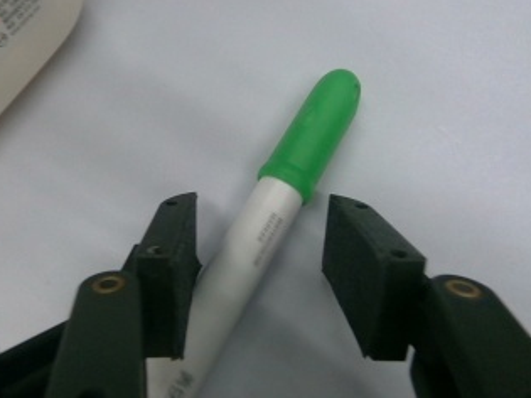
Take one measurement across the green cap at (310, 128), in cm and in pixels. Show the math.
Actual size ~ 1.6 cm
Opposite edges: (294, 119), (338, 143)
Size in pixels = sqrt((338 - 294)**2 + (143 - 119)**2) = 50 px
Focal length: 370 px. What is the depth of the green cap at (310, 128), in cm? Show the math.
Distance from the camera = focal length * actual size / size in pixels = 370 * 1.6 / 50 = 11.8 cm
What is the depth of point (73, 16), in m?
0.118
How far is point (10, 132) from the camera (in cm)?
12.0
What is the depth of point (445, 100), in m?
0.133
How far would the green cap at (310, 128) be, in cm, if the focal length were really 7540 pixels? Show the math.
Distance from the camera = focal length * actual size / size in pixels = 7540 * 1.6 / 50 = 241.3 cm
